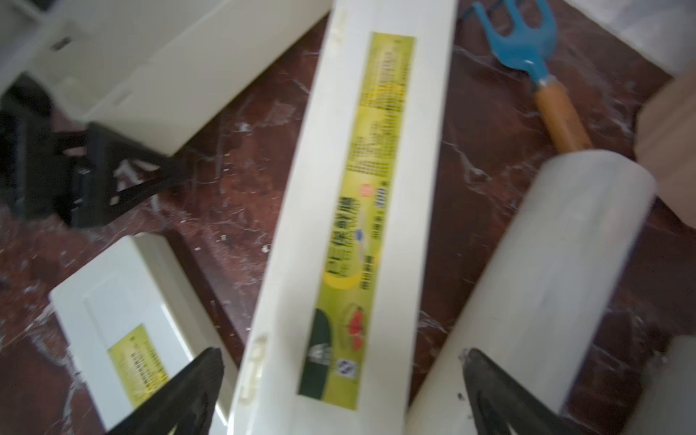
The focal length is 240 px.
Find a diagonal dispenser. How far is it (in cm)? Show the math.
Location: (361, 210)
Endpoints: (281, 209), (428, 228)
Size in pixels = √((428 - 281)² + (228 - 209)²) = 148 px
True size ≈ 8.6 cm
Distance from the camera = focal length · true size / size in pixels = 240 · 8.6 / 148 = 13.9 cm
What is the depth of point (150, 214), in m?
0.241
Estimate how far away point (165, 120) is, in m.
0.202
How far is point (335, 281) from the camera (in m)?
0.133
